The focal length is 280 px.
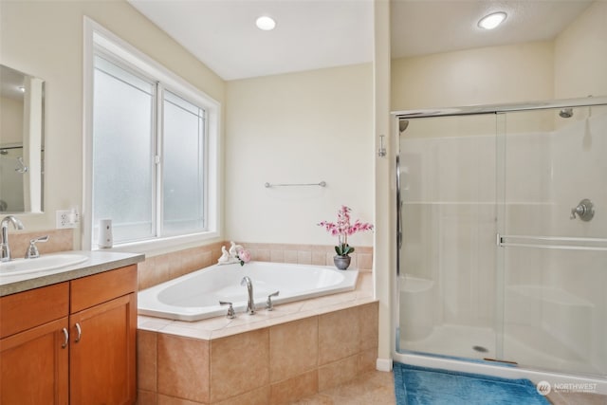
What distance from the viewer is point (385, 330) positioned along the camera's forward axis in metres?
1.88

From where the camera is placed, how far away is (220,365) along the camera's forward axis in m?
1.39

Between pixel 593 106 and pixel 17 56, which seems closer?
pixel 17 56

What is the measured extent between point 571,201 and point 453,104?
1196 millimetres

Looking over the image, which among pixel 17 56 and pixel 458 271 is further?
pixel 458 271

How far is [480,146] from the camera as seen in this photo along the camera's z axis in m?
2.18

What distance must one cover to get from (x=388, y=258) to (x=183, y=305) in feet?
5.19

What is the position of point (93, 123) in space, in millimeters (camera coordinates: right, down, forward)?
(-1326, -497, 1768)

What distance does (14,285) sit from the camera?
93 cm

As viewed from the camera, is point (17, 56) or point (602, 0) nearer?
point (17, 56)

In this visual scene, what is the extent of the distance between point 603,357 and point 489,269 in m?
0.78

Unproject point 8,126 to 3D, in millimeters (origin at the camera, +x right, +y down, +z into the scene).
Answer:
(-1393, -358, 1320)

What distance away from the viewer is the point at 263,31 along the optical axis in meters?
2.25

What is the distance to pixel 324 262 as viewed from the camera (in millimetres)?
2791

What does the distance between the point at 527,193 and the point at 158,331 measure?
262 centimetres

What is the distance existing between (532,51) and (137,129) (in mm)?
3359

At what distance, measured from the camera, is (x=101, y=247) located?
1.73m

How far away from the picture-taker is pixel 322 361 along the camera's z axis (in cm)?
169

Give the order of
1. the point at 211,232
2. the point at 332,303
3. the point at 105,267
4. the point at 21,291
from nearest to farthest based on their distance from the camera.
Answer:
1. the point at 21,291
2. the point at 105,267
3. the point at 332,303
4. the point at 211,232

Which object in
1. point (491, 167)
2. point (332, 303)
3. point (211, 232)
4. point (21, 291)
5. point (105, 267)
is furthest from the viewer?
point (211, 232)

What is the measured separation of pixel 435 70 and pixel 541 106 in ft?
3.43

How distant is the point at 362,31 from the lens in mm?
2264

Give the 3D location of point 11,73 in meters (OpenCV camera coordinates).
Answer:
(-1.38, -0.61, 1.33)
